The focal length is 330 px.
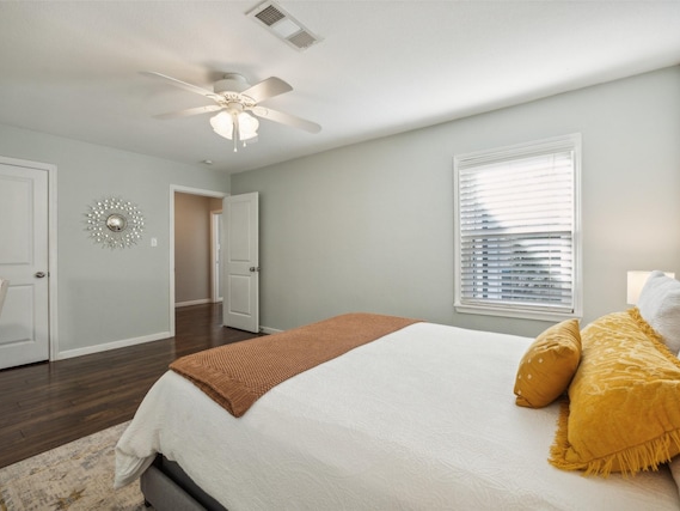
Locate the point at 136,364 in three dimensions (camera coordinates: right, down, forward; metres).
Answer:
(-2.16, 1.16, 3.66)

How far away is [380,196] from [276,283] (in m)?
2.08

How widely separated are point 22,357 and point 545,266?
522 centimetres

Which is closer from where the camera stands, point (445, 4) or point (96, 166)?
point (445, 4)

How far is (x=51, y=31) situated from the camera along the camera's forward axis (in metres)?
2.01

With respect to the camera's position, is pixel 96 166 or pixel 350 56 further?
pixel 96 166

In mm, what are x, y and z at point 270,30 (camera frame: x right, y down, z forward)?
(-394, -1293, 1936)

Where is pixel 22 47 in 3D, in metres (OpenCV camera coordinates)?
(-1.97, -1.29, 2.16)

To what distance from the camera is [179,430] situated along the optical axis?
1377 mm

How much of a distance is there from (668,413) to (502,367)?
816 mm

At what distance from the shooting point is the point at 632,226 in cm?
237

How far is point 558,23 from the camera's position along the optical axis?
1832 mm

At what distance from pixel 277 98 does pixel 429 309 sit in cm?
244

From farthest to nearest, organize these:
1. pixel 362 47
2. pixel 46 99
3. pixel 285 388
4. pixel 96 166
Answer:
pixel 96 166 → pixel 46 99 → pixel 362 47 → pixel 285 388

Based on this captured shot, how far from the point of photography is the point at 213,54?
219 centimetres

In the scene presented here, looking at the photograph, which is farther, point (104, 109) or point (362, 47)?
point (104, 109)

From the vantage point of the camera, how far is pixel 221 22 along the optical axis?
6.20 feet

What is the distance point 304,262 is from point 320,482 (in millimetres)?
3631

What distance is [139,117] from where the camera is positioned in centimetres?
328

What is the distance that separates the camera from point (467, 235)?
3135mm

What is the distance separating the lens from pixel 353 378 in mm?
1413

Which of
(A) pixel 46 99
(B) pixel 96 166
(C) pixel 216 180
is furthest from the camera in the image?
(C) pixel 216 180

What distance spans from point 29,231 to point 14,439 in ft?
7.86
